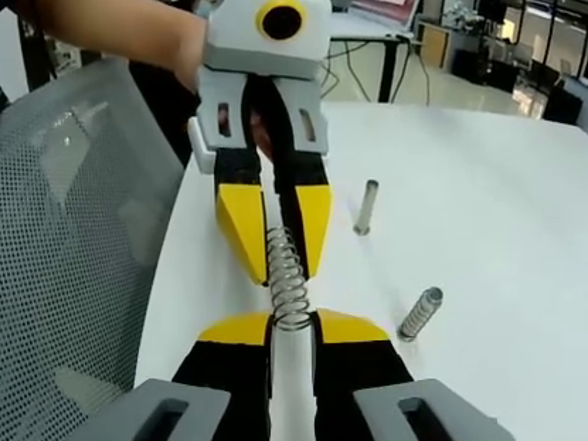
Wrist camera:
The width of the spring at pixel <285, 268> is 17 millimeters.
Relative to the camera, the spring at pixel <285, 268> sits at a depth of 133 millimeters.
